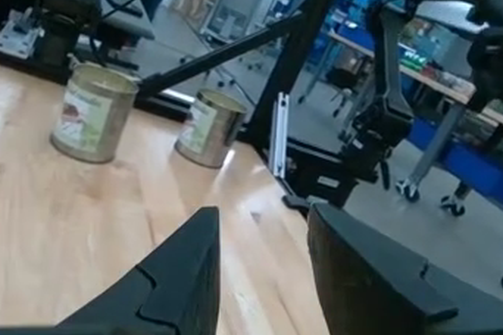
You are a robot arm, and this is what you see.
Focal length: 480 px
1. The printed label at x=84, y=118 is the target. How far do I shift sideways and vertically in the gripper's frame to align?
left: 153 mm, then down: 97 mm
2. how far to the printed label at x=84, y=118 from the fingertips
429 mm
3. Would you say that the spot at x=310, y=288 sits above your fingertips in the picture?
no
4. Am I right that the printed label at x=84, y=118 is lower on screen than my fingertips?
no
